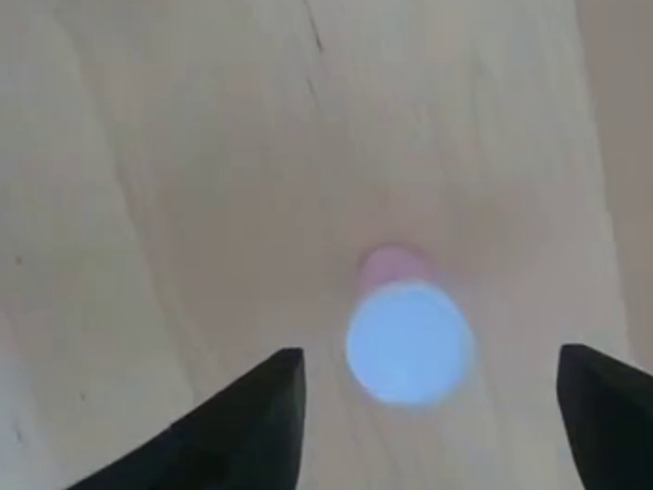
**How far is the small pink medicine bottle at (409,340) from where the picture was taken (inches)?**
4.9 in.

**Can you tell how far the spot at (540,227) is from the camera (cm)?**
18.2 cm.

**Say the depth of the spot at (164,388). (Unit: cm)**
It's roughly 19.5 cm from the lens.

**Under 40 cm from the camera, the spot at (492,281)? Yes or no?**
yes

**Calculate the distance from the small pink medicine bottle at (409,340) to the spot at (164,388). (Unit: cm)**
Somewhere around 10.2 cm.

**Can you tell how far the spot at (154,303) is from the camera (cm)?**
That's 19.1 cm.

